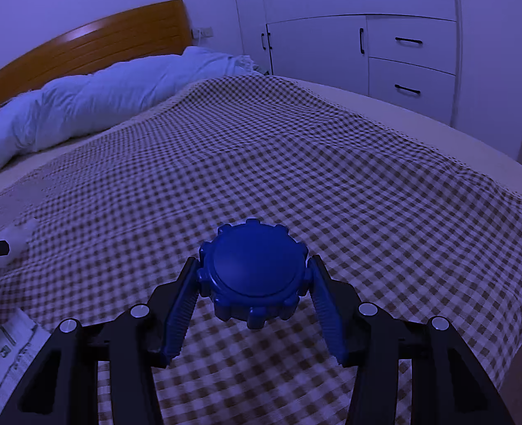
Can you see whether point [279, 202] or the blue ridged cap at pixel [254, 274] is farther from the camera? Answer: Point [279, 202]
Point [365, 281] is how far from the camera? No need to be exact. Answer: 18 cm
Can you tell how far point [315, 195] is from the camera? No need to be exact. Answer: 27 cm
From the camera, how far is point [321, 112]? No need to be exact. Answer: 46 cm
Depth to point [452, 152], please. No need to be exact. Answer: 30 cm
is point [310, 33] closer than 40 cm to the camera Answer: No
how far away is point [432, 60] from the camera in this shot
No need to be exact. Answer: 65 cm
